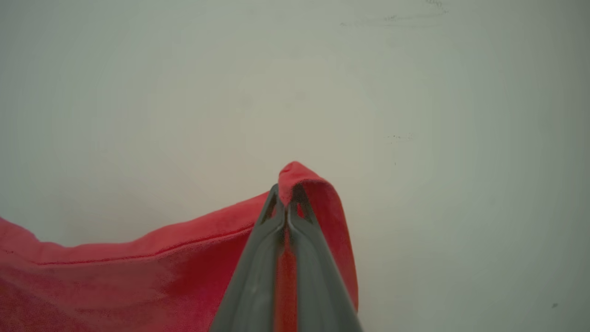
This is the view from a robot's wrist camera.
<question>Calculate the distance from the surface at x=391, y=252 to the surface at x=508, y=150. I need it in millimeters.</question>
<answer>Roughly 142 millimeters.</answer>
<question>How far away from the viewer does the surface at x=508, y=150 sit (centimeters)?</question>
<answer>The depth is 19.8 centimeters.</answer>
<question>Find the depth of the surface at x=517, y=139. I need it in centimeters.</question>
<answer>The depth is 19.5 centimeters.</answer>
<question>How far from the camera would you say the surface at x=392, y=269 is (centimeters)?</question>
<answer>The depth is 23.6 centimeters.</answer>
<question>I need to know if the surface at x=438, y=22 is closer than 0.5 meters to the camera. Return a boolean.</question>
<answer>True</answer>
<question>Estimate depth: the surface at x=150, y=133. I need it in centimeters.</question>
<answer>Around 30.6 centimeters.</answer>
